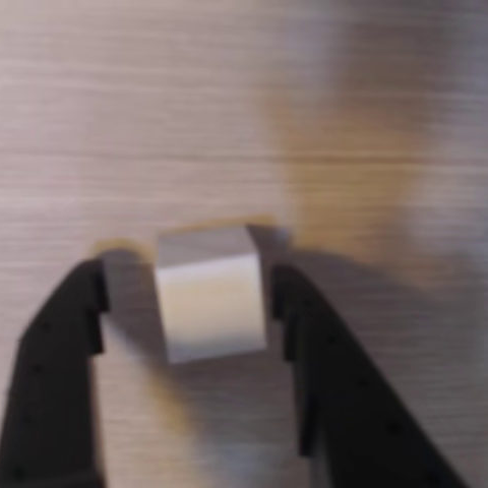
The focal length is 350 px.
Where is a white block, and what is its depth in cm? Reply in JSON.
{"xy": [208, 273], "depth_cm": 9.7}
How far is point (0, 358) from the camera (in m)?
0.121
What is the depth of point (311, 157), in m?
0.115
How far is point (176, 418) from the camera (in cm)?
13.2
